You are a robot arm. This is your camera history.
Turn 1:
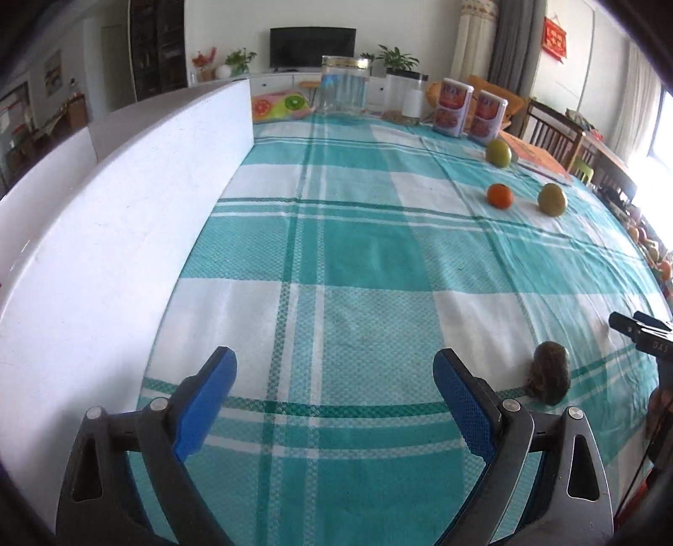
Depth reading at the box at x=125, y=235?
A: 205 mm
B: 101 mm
B
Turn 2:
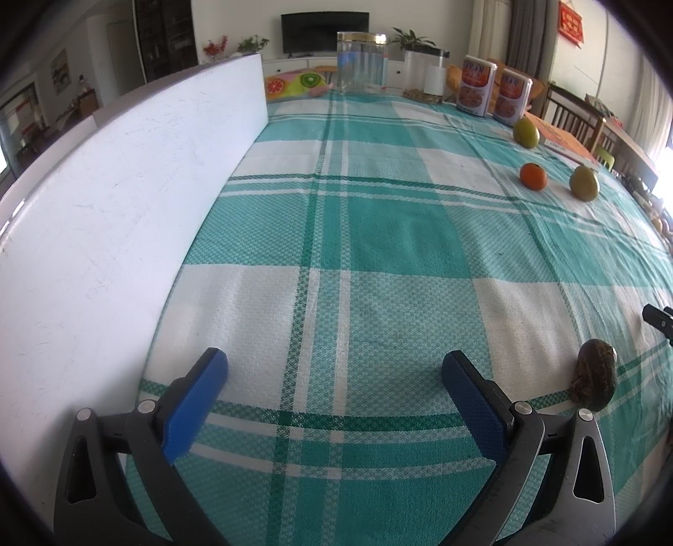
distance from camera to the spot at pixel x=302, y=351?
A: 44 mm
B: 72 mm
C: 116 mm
C
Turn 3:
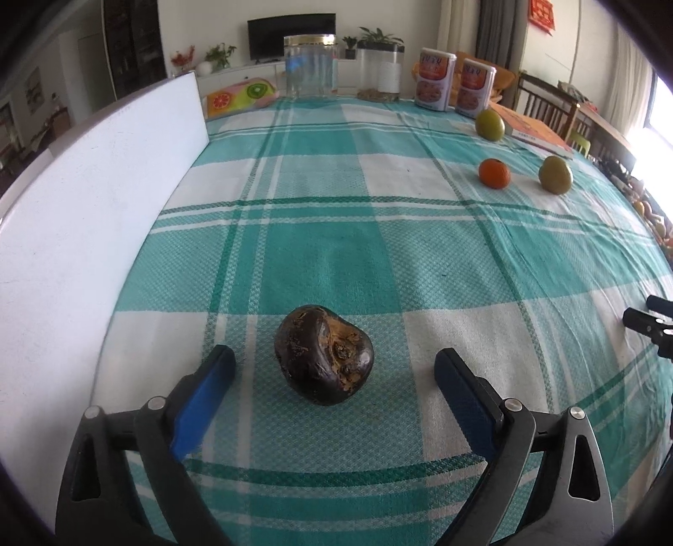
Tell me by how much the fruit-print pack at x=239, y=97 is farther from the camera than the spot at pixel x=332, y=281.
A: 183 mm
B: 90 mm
A
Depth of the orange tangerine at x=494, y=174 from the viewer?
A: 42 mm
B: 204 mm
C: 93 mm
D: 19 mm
B
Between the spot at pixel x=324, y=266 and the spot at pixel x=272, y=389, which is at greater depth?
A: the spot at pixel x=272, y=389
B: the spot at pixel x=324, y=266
B
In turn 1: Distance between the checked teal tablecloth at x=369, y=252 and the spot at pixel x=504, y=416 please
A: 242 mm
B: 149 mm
B
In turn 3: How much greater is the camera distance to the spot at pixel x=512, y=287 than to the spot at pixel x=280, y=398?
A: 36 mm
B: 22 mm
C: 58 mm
A
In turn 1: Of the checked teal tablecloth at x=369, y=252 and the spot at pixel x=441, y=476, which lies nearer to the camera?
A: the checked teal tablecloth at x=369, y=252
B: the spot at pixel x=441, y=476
B
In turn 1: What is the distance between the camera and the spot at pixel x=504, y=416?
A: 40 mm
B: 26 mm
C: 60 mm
C
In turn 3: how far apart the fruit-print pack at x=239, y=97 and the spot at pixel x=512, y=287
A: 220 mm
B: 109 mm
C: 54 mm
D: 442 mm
D
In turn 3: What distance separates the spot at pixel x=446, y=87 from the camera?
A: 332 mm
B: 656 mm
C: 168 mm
A
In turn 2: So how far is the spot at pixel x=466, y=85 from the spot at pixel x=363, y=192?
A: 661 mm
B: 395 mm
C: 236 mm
B
